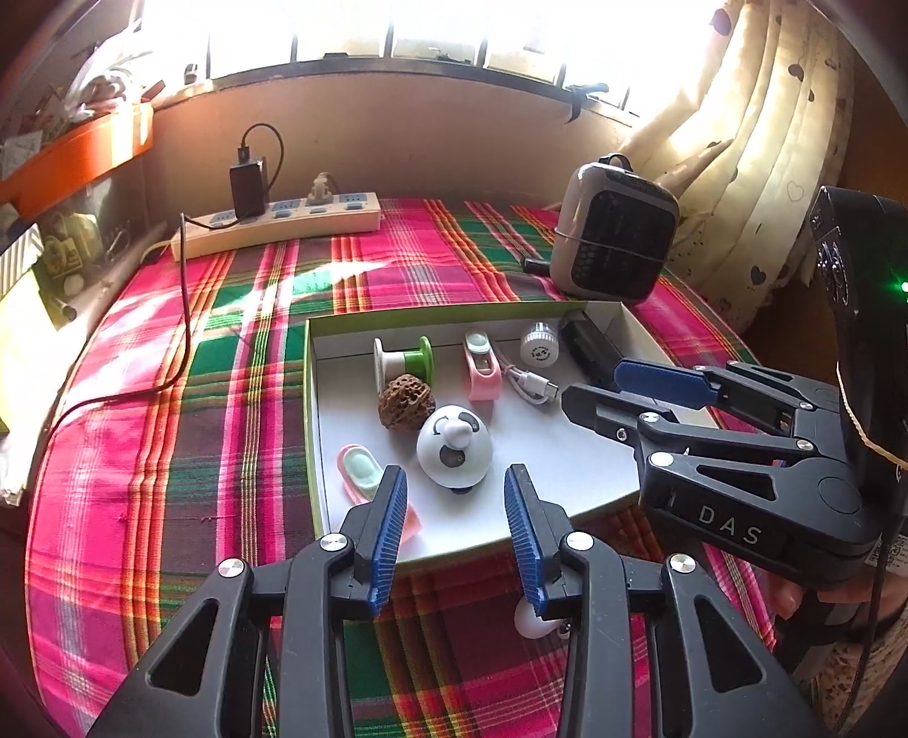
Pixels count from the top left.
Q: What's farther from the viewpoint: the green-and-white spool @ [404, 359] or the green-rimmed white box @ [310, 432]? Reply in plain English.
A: I think the green-and-white spool.
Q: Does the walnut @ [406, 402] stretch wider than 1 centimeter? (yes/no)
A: Yes.
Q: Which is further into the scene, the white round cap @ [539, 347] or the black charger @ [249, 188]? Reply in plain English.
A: The black charger is the farther one.
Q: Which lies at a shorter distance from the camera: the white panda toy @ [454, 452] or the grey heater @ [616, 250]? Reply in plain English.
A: The white panda toy is nearer the lens.
